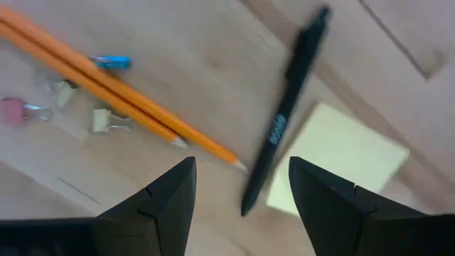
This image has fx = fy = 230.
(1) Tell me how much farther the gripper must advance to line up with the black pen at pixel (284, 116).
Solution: Approx. 0.048 m.
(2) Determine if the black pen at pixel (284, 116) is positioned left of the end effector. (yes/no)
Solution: No.
